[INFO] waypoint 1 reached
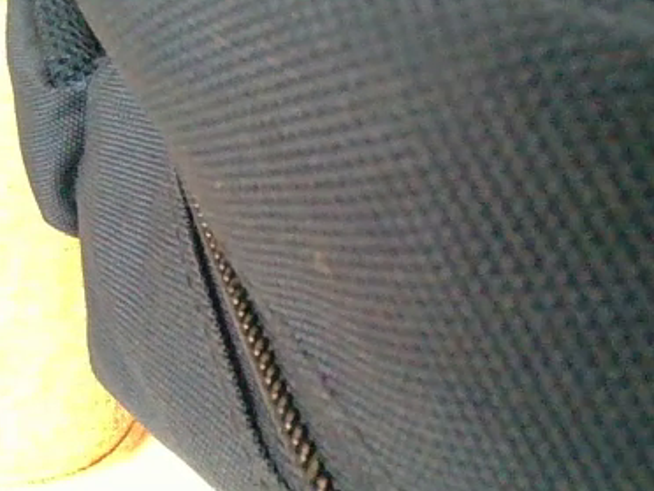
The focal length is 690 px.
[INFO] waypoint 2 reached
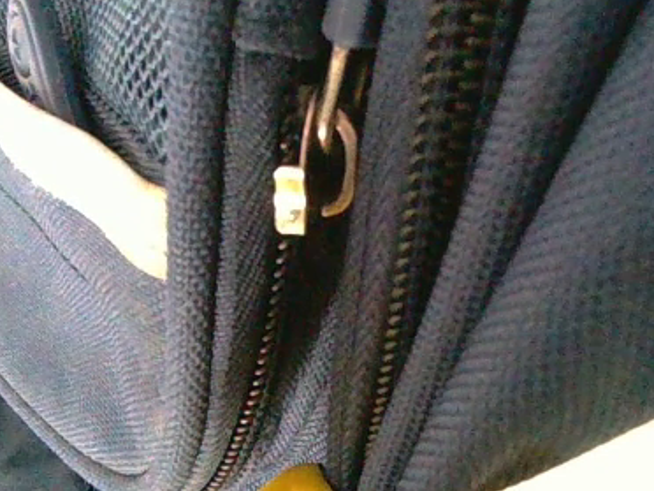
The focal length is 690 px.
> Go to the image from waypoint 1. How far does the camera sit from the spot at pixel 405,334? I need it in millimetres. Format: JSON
{"result_mm": 60}
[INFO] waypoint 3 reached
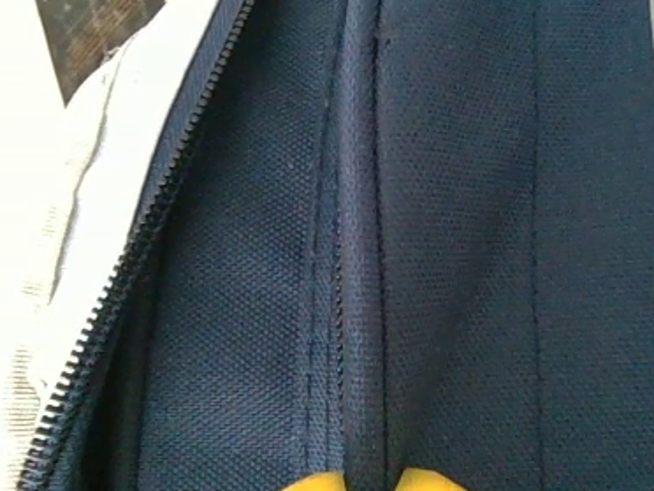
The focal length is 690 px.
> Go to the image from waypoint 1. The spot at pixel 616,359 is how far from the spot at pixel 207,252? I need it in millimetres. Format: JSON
{"result_mm": 47}
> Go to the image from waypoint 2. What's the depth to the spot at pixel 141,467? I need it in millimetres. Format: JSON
{"result_mm": 118}
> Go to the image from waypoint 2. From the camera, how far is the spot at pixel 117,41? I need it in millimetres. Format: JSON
{"result_mm": 93}
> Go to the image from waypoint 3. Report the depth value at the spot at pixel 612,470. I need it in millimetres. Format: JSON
{"result_mm": 104}
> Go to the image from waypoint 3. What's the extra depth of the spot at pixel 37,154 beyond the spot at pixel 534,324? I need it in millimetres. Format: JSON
{"result_mm": 557}
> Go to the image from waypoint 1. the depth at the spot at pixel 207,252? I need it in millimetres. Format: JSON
{"result_mm": 81}
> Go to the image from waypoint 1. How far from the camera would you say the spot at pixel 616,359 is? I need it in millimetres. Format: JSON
{"result_mm": 52}
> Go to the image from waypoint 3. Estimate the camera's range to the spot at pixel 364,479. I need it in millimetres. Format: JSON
{"result_mm": 85}
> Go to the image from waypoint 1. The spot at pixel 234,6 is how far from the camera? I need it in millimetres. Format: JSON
{"result_mm": 61}
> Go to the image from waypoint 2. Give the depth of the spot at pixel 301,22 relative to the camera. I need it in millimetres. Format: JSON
{"result_mm": 69}
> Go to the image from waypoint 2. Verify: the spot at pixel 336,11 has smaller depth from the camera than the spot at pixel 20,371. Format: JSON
{"result": true}
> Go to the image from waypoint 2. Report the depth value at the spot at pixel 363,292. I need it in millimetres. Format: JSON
{"result_mm": 75}
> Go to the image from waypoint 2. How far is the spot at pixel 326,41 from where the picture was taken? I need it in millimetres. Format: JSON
{"result_mm": 71}
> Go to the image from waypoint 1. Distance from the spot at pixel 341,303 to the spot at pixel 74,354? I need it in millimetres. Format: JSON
{"result_mm": 136}
